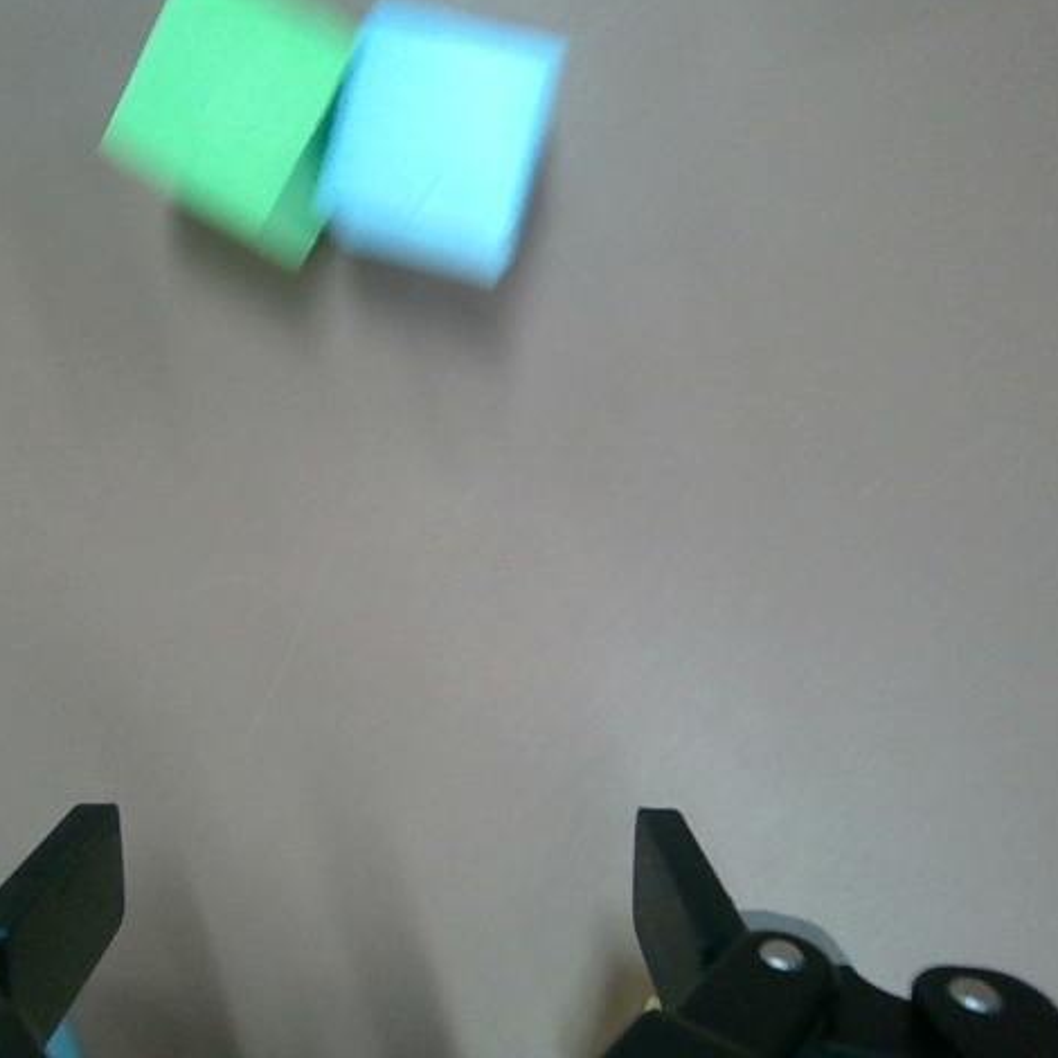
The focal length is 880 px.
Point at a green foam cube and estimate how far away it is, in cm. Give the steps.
Position in the image: (228, 113)
Edges: (140, 58), (324, 143)
Apparent size = √((324 − 140)² + (143 − 58)²) = 203 px
Real size ≈ 6.3 cm
Depth = focal length × real size ÷ apparent size = 880 × 6.3 ÷ 203 = 27.3 cm
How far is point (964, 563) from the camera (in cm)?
32.5
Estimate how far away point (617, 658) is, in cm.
33.8
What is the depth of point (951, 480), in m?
0.322
